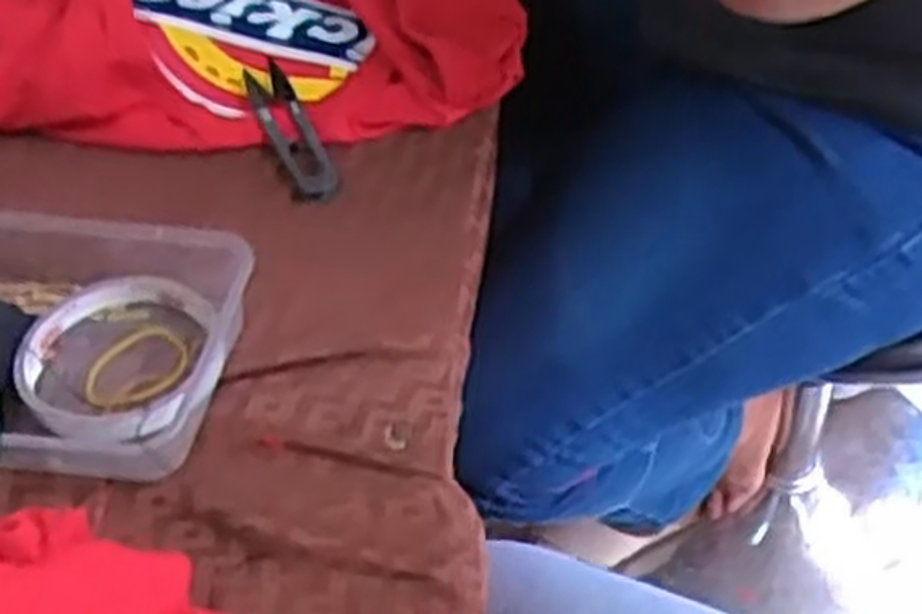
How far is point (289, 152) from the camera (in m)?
0.619
